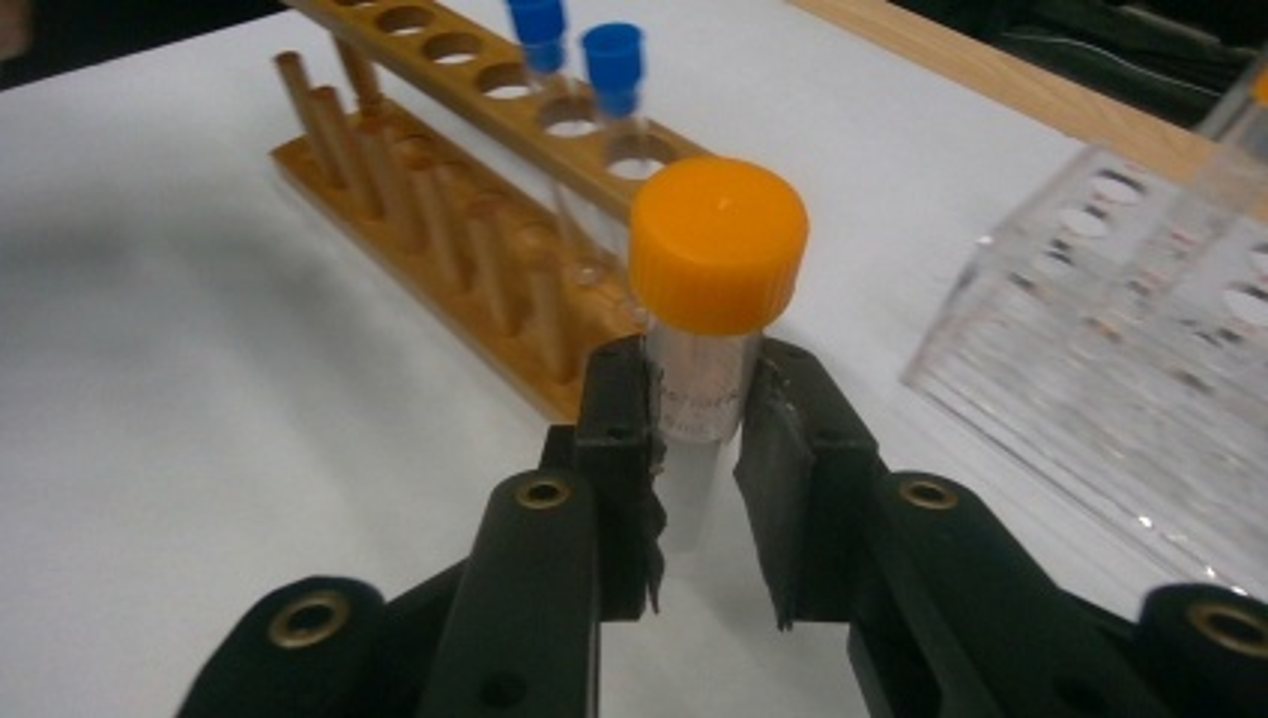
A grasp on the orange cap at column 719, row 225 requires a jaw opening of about 1.6 cm.
